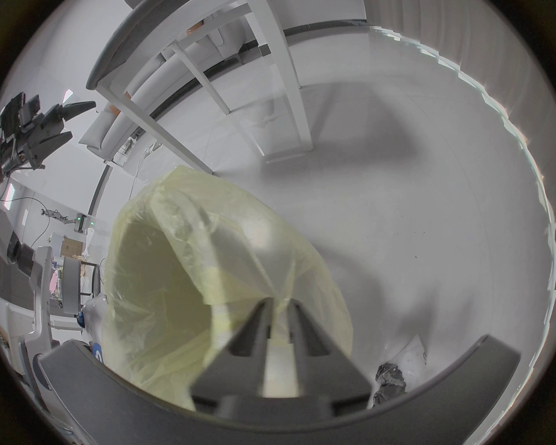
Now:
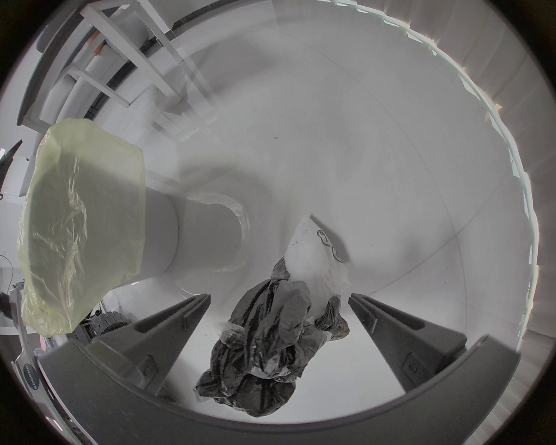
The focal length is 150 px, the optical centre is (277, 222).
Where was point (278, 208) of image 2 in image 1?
[400, 323]
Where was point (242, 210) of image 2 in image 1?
[372, 316]
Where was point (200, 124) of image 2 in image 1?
[342, 200]
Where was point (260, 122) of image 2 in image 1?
[407, 234]
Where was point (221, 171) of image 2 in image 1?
[362, 271]
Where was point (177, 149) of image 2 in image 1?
[311, 217]
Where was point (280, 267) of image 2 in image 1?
[399, 378]
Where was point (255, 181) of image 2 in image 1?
[391, 295]
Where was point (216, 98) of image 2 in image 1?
[361, 174]
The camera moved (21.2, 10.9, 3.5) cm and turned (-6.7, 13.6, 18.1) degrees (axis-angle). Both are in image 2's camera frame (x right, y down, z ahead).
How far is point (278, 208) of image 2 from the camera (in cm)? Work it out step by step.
Match in image 1: (400, 323)
Lens distortion: too large to triangulate
Depth by eye ≈ 22.8 cm
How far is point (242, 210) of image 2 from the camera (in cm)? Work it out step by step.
Match in image 1: (372, 316)
Lens distortion: too large to triangulate
Depth by eye ≈ 23.8 cm
